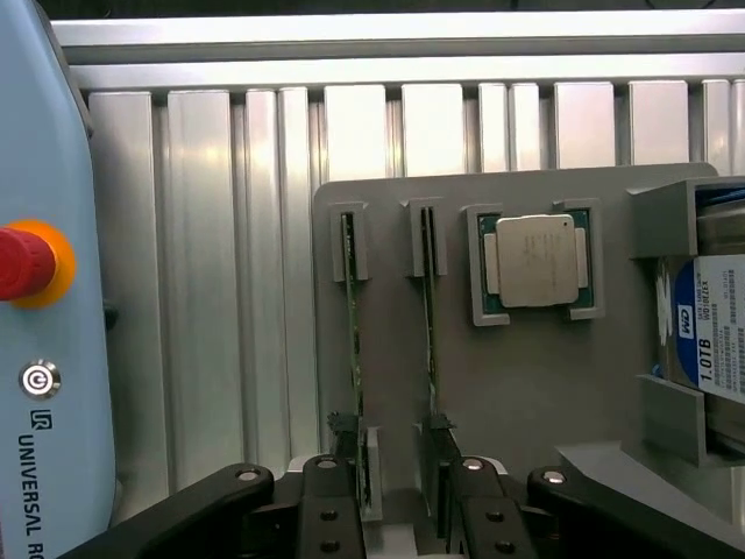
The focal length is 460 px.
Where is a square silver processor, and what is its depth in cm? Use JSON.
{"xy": [537, 245], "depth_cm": 21.7}
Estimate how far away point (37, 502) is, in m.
0.200
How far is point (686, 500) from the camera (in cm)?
17.9
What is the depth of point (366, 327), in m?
0.229
